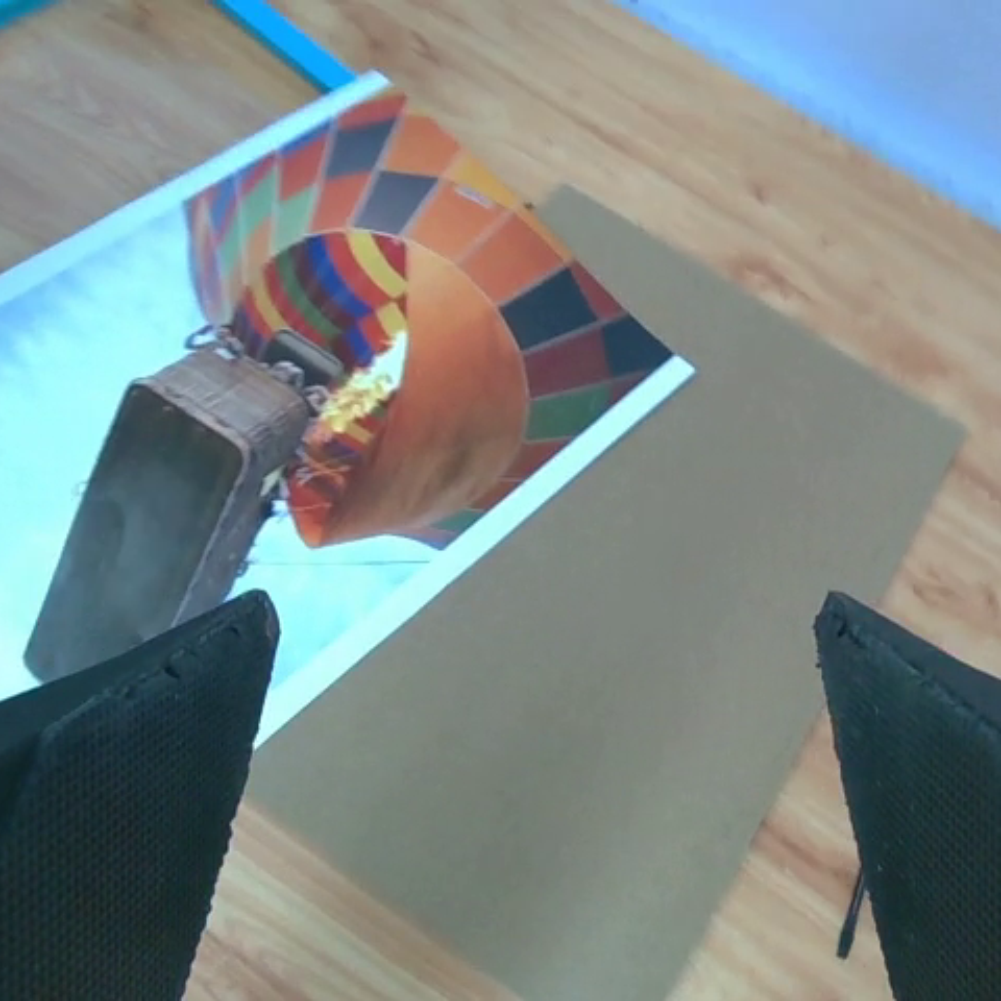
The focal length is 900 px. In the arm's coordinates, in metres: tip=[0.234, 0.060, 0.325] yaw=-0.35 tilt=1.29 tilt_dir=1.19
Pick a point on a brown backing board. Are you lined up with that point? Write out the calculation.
Brown backing board: at (530, 772)
Going straight down, the gripper lands at: (484, 798)
Error right in the image ≈ 0.022 m
Error up in the image ≈ 0.012 m
Image right, in the arm's axes = (cos(yaw), sin(yaw)) = (cos(-0.35), sin(-0.35)) = (0.939, -0.343)
Image up, in the arm's axes = (-sin(yaw), cos(yaw)) = (0.343, 0.939)
Move = error right · image right + error up · image up = 0.022 · (0.939, -0.343) + 0.012 · (0.343, 0.939) = (0.025, 0.004) m
Target = tip + move = (0.234, 0.060) + (0.025, 0.004) = (0.259, 0.064) m
Length of the move = √(0.025² + 0.004²) = 0.025 m
Lined up (within 0.02 m)? 0.025 ≥ 0.02, so no
